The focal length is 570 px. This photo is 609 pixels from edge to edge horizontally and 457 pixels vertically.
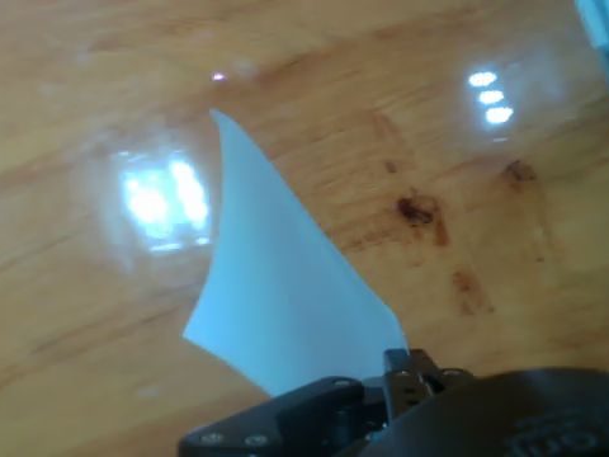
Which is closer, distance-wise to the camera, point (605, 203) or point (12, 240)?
point (12, 240)

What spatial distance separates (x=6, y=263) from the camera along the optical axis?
1.646ft

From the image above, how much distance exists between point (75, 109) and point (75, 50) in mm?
55

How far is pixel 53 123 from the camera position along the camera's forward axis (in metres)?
0.514

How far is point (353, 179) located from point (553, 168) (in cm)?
19.1

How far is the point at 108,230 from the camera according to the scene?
0.510m

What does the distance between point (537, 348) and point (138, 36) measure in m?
0.461

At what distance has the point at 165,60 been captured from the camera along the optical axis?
0.526 meters

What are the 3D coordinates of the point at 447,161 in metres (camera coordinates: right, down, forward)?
(0.133, -0.062, 0.535)

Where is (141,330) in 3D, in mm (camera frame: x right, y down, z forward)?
(-143, 89, 504)

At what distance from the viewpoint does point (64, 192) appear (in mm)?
510

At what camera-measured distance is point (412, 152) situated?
533 mm

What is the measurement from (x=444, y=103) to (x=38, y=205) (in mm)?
379

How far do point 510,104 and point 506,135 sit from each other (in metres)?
0.030

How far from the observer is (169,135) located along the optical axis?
0.520m

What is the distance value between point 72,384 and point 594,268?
480 mm

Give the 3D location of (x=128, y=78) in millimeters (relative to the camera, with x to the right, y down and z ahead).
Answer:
(-159, -136, 522)

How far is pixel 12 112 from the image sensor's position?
0.512m

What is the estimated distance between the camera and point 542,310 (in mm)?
527

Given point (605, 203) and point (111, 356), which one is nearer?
point (111, 356)

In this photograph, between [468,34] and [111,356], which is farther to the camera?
[468,34]
